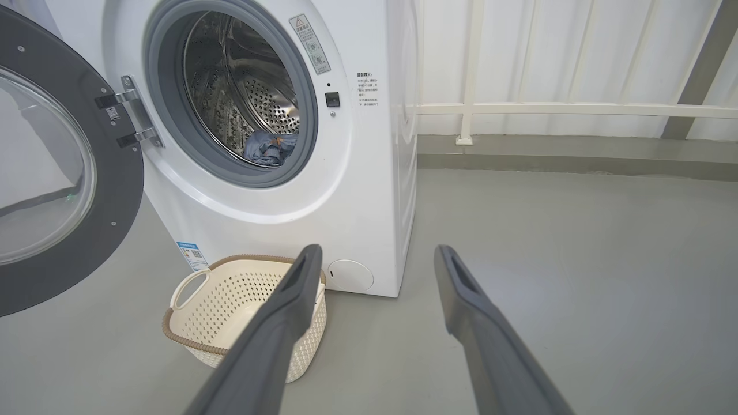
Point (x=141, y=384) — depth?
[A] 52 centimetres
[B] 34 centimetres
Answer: [A]
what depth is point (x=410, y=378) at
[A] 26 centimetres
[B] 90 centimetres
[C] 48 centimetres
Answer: [C]
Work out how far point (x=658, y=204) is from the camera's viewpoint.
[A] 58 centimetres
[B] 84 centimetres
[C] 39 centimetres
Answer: [B]
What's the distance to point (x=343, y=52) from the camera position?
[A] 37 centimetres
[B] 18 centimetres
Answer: [A]
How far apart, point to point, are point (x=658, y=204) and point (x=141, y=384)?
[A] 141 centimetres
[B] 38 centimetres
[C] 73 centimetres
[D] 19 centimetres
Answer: [A]
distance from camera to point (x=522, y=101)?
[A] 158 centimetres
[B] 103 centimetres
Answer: [B]
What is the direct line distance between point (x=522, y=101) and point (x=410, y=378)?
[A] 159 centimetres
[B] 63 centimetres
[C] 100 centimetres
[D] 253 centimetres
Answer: [C]
